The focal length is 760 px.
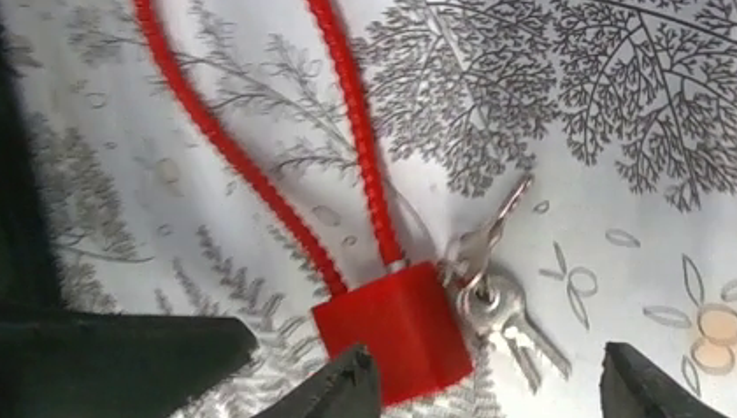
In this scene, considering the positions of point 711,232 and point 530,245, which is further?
point 530,245

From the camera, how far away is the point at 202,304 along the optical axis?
0.252m

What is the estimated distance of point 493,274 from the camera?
181mm

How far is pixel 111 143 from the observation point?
251mm

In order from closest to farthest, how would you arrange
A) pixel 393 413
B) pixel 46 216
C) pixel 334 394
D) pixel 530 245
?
pixel 334 394 → pixel 530 245 → pixel 393 413 → pixel 46 216

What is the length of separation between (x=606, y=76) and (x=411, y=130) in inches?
1.98

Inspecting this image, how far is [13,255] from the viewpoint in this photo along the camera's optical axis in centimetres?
27.3

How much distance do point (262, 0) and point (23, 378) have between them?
0.373ft

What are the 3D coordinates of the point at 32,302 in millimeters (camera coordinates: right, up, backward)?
(-115, -33, -283)

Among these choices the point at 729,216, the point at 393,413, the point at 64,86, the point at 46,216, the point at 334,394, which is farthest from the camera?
the point at 46,216

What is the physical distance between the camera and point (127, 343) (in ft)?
0.702

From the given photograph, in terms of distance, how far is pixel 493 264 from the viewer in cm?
18.0

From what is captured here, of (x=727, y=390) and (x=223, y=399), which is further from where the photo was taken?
(x=223, y=399)

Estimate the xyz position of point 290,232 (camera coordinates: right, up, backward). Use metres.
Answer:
(-0.020, -0.007, -0.211)

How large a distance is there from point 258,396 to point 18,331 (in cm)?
7.6

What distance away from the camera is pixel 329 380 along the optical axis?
121 millimetres

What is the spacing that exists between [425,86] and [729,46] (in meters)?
0.068

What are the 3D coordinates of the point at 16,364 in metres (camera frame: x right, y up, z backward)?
(-0.088, -0.040, -0.206)

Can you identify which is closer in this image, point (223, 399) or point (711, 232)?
point (711, 232)

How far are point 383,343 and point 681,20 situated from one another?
9.8 centimetres

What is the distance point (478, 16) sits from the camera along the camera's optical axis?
163 millimetres

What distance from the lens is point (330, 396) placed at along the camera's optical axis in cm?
11.3

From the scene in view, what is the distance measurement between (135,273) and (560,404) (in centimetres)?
15.2
